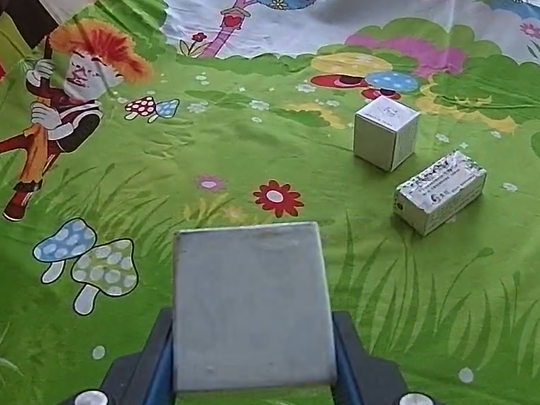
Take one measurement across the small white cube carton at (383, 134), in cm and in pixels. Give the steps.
True size ~ 5.5 cm
Endpoints: (369, 163), (399, 103)
Apparent size = sqrt((399 - 369)**2 + (163 - 103)**2) = 67 px
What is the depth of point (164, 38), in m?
0.522
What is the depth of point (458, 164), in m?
0.307
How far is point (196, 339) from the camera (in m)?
0.100
